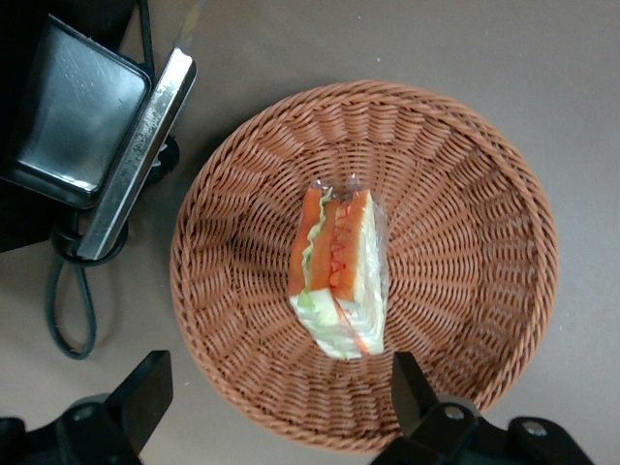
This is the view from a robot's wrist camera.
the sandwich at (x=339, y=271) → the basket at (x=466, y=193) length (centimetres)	15.8
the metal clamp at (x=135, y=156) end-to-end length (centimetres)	15.1
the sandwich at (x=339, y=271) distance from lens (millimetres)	213
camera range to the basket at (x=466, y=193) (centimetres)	30.9
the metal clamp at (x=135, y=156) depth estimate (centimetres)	24.5
